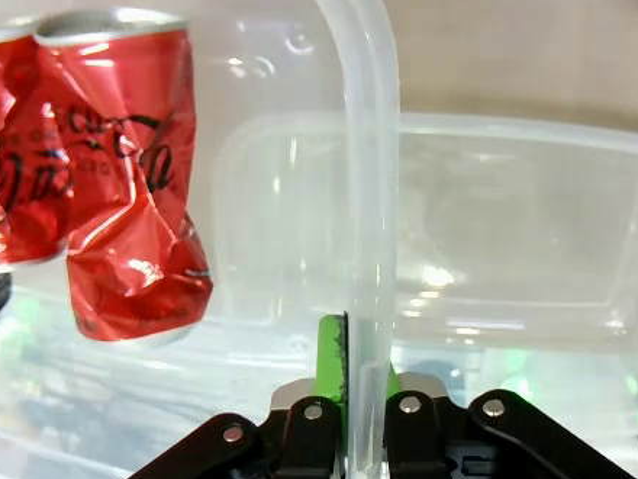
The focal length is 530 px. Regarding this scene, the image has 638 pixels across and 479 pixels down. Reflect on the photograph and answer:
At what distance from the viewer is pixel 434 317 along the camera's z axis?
409 millimetres

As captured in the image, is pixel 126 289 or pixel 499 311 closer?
pixel 126 289

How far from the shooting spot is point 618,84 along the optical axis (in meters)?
0.306

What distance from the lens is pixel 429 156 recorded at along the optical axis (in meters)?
0.352

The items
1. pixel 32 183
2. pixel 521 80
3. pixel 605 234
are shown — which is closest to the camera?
pixel 32 183

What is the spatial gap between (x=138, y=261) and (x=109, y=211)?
20 mm

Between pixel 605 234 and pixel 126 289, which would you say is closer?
pixel 126 289

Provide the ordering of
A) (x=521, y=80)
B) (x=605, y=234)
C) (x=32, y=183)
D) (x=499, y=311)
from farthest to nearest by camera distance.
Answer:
(x=499, y=311) → (x=605, y=234) → (x=521, y=80) → (x=32, y=183)

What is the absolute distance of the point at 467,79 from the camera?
32.4cm

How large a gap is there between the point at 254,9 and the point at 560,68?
206 millimetres

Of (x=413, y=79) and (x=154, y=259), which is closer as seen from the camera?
(x=154, y=259)

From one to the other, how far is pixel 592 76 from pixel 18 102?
1.079 feet

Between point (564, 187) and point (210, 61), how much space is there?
259mm

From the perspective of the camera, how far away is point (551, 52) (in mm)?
307

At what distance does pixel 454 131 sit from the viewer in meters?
0.329

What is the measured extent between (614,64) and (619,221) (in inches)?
4.61

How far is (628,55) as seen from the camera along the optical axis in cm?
29.7

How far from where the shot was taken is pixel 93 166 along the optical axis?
16.5 centimetres

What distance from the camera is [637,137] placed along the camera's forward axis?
12.29 inches

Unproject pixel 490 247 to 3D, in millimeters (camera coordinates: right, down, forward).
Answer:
(126, 6, 375)

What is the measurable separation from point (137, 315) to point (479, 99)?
0.837 feet

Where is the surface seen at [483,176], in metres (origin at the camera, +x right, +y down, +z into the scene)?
(0.114, -0.044, 0.352)

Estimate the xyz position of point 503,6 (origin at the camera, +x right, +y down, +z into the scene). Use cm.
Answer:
(11.7, -14.8, 29.9)
